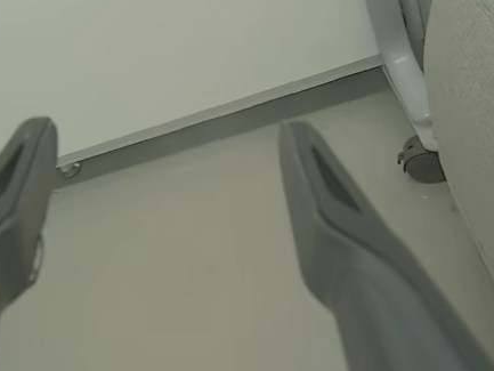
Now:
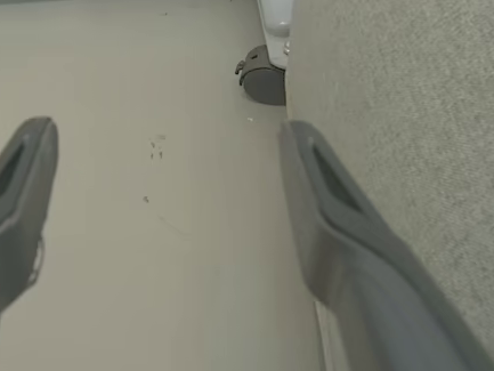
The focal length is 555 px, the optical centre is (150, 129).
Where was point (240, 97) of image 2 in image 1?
[408, 181]
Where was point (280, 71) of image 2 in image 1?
[434, 154]
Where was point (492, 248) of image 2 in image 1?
out of view
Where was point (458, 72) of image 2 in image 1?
out of view
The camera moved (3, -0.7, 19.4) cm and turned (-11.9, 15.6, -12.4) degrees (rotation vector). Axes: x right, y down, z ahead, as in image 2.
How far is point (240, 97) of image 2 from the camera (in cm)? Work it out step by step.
Match in image 1: (408, 181)
Lens distortion: small
Corrected for the turn = (408, 181) rotated by (11.9, -15.6, 12.4) degrees = (237, 100)
Disparity in x = 237 − 240 = -3 px, too small to triangulate
Estimated depth ≈ 63.1 cm
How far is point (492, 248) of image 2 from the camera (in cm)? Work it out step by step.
Match in image 1: out of view, so can't triangulate
Estimated depth ≈ 15.3 cm
